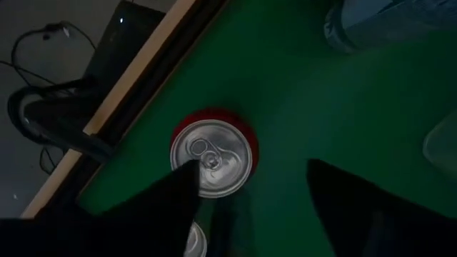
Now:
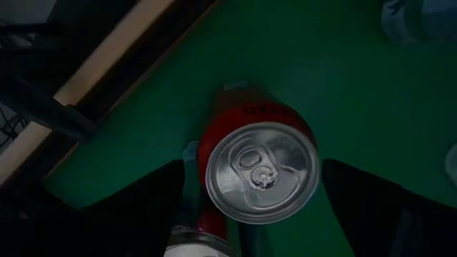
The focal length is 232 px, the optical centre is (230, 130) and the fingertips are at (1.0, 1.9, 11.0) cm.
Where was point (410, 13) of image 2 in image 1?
[338, 30]
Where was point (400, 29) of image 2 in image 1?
[339, 43]
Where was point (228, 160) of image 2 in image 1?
[186, 150]
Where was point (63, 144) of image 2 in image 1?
[91, 166]
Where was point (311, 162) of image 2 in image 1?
[245, 146]
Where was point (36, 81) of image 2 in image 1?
[72, 121]
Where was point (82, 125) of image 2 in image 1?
[103, 148]
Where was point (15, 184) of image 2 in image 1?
[56, 202]
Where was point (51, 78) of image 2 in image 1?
[82, 118]
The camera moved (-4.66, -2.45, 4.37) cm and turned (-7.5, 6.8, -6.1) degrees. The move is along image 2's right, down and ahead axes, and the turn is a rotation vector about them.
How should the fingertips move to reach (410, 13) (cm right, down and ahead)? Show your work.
Same point in image 1: (338, 30)
Lens distortion: small
Without the rotation = (338, 30) rotated by (7.5, -6.8, 6.1) degrees = (323, 9)
Parallax in x = 323 - 410 = -87 px
Pixels from centre = 323 - 230 = 93 px
Depth = (focal length * move right - pixels from centre * move ahead) / parallax = (232 * (-4.66) - 93 * 4.37) / (-87) = (-1081.12 - 406.41) / (-87) = -1487.53 / (-87) = 17.1 cm
Right of the camera ≈ 13.5 cm
Down from the camera ≈ -8.7 cm
From the fingertips = (right, down, depth) - fingertips = (13.5, -8.7, 17.1) - (1.0, 1.9, 11.0) = (12.5, -10.6, 6.1) cm
Would closing now pinch that exact spot? no
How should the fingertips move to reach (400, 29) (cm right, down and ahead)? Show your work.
Same point in image 1: (339, 43)
Lens distortion: small
Without the rotation = (339, 43) rotated by (7.5, -6.8, 6.1) degrees = (322, 23)
Parallax in x = 322 - 400 = -78 px
Pixels from centre = 322 - 230 = 92 px
Depth = (focal length * move right - pixels from centre * move ahead) / parallax = (232 * (-4.66) - 92 * 4.37) / (-78) = (-1081.12 - 402.04) / (-78) = -1483.16 / (-78) = 19.0 cm
Right of the camera ≈ 14.2 cm
Down from the camera ≈ -8.4 cm
From the fingertips = (right, down, depth) - fingertips = (14.2, -8.4, 19.0) - (1.0, 1.9, 11.0) = (13.2, -10.3, 8.0) cm
Would closing now pinch that exact spot? no
